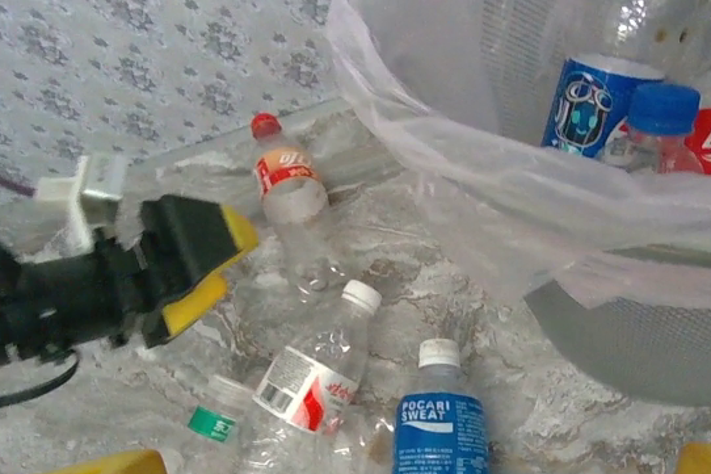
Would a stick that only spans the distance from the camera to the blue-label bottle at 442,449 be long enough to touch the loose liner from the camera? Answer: Yes.
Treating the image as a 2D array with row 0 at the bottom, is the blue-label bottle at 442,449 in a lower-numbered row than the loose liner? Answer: Yes.
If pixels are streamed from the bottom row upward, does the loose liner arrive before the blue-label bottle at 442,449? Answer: No.
